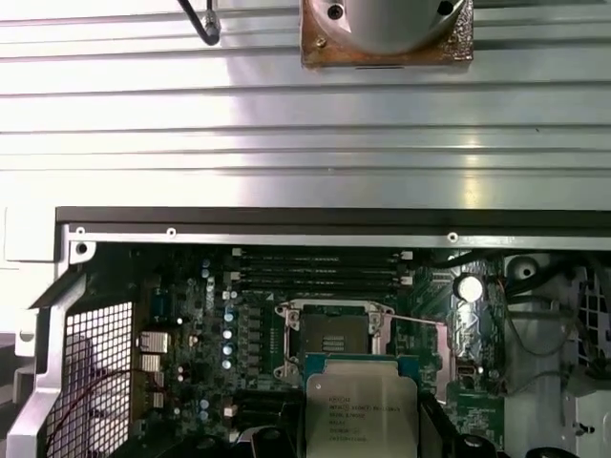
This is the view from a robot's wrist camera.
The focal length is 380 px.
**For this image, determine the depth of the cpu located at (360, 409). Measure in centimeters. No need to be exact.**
13 centimeters.

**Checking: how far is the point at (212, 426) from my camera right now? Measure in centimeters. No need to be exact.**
33 centimeters.

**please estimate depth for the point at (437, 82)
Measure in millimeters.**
348 millimeters.

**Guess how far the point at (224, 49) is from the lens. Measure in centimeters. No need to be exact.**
37 centimeters.

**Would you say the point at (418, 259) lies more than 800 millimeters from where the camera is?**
No.

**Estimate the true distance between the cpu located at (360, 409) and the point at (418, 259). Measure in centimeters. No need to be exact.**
19 centimeters.

